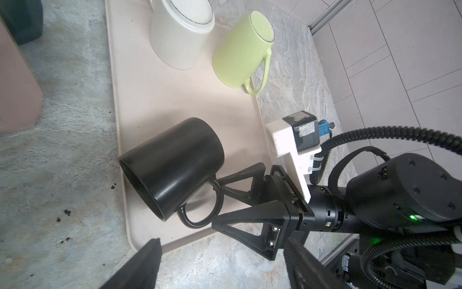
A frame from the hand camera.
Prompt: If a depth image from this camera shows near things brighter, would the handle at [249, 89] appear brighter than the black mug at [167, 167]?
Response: No

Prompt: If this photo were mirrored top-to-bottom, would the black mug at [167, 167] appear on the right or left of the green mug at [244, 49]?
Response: Left

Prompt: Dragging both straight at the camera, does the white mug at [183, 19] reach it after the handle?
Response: No

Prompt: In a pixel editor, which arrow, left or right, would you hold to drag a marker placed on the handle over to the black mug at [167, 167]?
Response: Left

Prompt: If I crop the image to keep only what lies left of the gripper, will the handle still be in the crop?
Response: No

